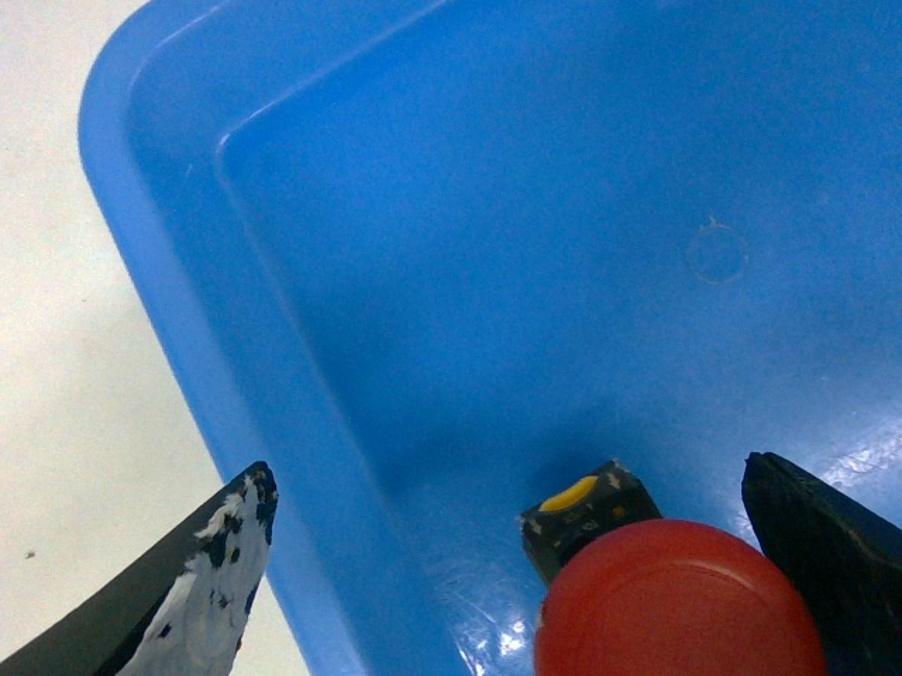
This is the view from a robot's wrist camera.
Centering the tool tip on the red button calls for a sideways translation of 0.7 inches to the right.
